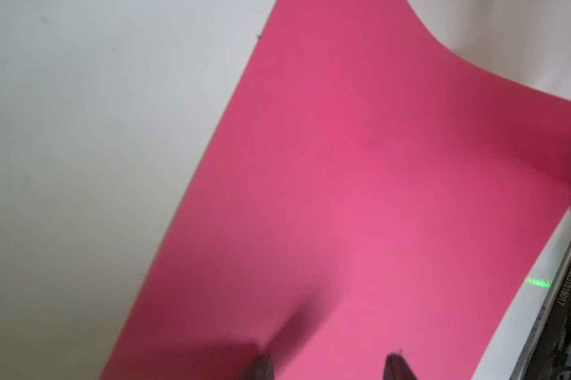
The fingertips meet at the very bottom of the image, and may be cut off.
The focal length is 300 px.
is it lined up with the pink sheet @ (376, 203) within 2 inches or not yes
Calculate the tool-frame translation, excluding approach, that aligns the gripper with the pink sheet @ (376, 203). 1.9 centimeters right, then 3.4 centimeters up
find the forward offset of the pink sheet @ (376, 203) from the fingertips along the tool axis approximately 4.2 centimeters
